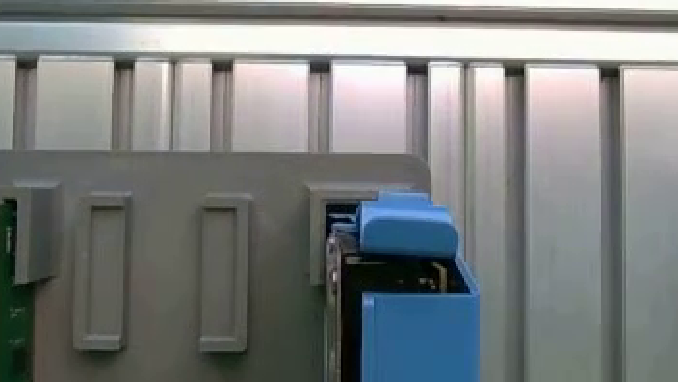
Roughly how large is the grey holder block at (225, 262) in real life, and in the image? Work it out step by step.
Real size ≈ 5.8 cm
Endpoints: (224, 352), (226, 196)
Size in the image = √((226 − 224)² + (352 − 196)²) = 156 px
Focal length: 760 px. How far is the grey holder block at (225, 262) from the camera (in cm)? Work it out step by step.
Depth = focal length × real size ÷ size in the image = 760 × 5.8 ÷ 156 = 28.3 cm
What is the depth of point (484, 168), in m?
0.309
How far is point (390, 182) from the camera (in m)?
0.299
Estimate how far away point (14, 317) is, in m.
0.277
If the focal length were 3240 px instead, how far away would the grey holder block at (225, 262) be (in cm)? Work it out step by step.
Depth = focal length × real size ÷ size in the image = 3240 × 5.8 ÷ 156 = 120.5 cm
